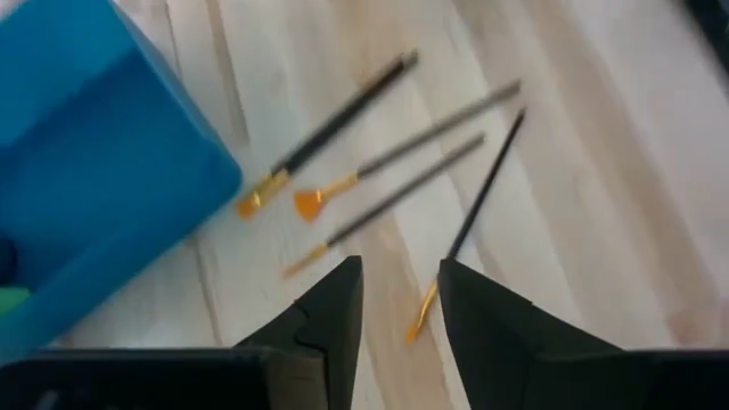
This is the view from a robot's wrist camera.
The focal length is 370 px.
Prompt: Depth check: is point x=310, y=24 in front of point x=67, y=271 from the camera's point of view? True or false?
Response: False

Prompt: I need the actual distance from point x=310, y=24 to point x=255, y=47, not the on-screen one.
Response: 4.7 cm

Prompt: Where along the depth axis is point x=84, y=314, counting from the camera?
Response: 26.6 cm

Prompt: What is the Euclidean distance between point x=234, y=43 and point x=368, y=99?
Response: 12.3 cm

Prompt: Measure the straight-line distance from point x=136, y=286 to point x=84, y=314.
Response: 4.2 cm

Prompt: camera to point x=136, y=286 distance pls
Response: 26.8 cm

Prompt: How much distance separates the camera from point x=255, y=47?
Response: 29.2 cm

